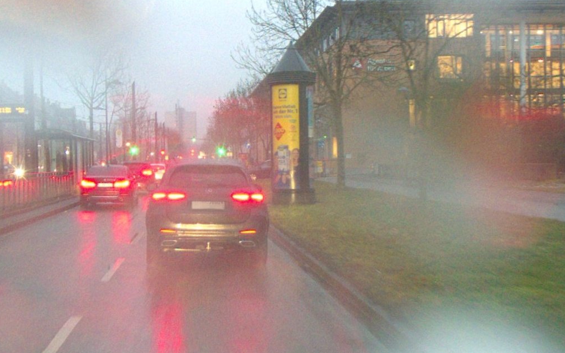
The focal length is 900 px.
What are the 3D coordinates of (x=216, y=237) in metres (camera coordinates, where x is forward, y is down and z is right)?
(12.84, 0.82, -0.95)

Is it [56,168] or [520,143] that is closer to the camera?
[56,168]

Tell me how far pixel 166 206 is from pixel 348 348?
18.4 feet

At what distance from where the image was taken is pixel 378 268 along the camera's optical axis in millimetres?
12105

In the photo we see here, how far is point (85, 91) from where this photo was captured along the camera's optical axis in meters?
50.0

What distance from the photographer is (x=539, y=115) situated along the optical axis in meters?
51.3

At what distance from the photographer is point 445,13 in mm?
24077

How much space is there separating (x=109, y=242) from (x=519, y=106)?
41812mm

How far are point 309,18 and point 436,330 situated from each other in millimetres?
29833

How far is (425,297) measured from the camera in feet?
30.3

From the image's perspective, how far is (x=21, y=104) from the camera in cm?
3028

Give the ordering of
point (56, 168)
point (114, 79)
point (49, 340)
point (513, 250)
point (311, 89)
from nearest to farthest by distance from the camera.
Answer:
point (49, 340) < point (513, 250) < point (311, 89) < point (56, 168) < point (114, 79)

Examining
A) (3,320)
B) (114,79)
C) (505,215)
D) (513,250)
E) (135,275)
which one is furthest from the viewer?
(114,79)

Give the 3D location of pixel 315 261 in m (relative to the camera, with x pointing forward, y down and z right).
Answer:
(13.03, 1.17, 0.48)

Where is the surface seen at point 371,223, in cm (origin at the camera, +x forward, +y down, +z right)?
(2006, 99, 197)

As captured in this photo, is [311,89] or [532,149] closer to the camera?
[311,89]

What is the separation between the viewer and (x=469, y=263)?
12.4 m

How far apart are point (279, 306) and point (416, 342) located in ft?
17.6

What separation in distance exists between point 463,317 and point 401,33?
55.2 ft

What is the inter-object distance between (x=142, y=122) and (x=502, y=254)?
5599 mm

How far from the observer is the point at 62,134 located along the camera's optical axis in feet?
123

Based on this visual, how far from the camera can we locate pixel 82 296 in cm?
1044

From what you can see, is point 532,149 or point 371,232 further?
point 532,149
